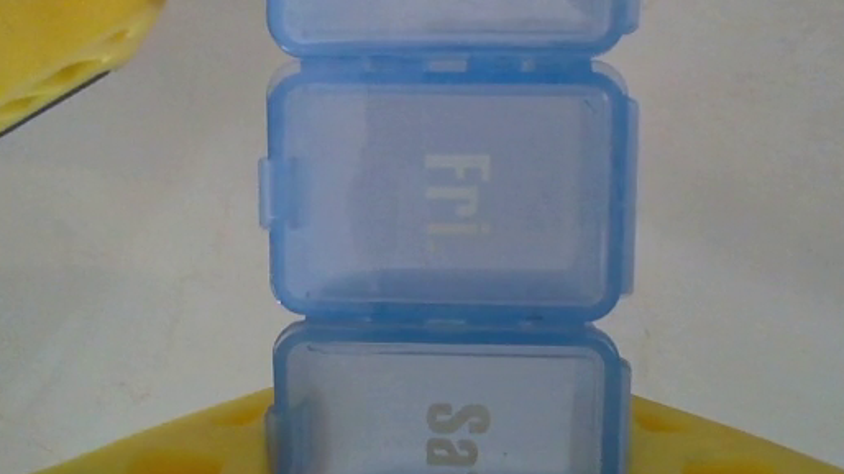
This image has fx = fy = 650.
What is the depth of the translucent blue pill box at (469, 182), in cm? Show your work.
True size ~ 3.9 cm
Edge pixels: (260, 182), (634, 182)
Size in pixels = 634 - 260 = 374 px
Distance = focal length * true size / size in pixels = 650 * 3.9 / 374 = 6.8 cm
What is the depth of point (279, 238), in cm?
6.8
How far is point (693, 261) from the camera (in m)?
0.19
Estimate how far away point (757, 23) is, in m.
0.19
